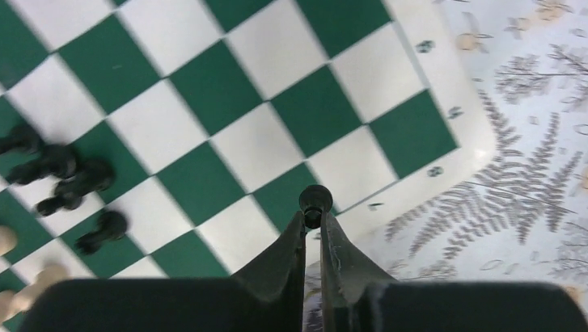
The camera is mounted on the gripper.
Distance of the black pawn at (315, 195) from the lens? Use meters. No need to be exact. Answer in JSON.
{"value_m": 0.16}

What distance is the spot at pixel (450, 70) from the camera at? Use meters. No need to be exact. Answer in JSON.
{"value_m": 0.17}

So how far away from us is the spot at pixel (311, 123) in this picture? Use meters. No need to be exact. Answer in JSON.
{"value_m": 0.18}

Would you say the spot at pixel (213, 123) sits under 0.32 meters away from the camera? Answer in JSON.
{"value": true}

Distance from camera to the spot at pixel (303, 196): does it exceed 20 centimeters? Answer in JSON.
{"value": false}

